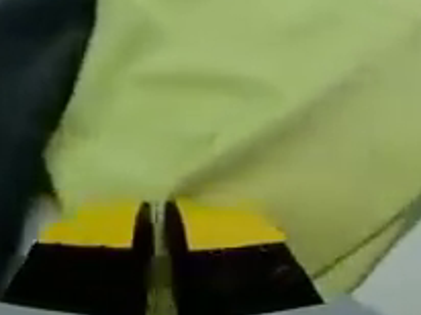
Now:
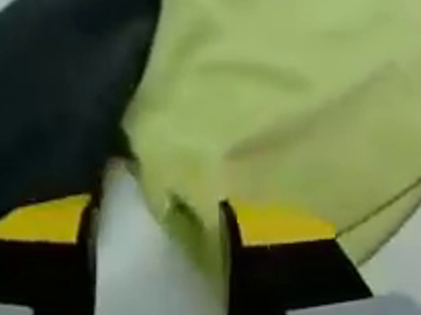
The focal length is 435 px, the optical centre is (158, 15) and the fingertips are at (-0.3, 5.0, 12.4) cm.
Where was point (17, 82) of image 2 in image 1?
out of view
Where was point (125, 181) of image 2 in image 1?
[54, 217]
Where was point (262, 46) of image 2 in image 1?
[213, 49]
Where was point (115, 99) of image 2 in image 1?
[43, 121]
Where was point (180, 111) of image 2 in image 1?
[115, 134]
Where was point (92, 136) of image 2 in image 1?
[21, 161]
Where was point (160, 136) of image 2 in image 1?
[91, 166]
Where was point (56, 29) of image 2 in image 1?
out of view
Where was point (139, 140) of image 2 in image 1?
[65, 173]
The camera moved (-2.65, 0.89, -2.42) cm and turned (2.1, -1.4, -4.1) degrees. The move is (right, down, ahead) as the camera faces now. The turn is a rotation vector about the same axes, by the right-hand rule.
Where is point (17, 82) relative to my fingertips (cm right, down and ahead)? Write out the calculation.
In image 1: out of view, so can't triangulate
Estimated depth ~ 20.4 cm
Right of the camera ~ -6.9 cm
Down from the camera ~ 3.3 cm
From the fingertips = (right, down, depth) - fingertips = (-6.9, 3.3, 20.4) - (-0.3, 5.0, 12.4) = (-6.6, -1.7, 8.0) cm
If I closed now, would that point be between the fingertips? no
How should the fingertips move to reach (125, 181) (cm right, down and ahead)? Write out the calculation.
In image 1: (54, 217)
Lens distortion: too large to triangulate
Estimated depth ~ 17.3 cm
Right of the camera ~ -1.4 cm
Down from the camera ~ 7.0 cm
From the fingertips = (right, down, depth) - fingertips = (-1.4, 7.0, 17.3) - (-0.3, 5.0, 12.4) = (-1.1, 2.0, 4.9) cm
If I closed now, would that point be between the fingertips? no
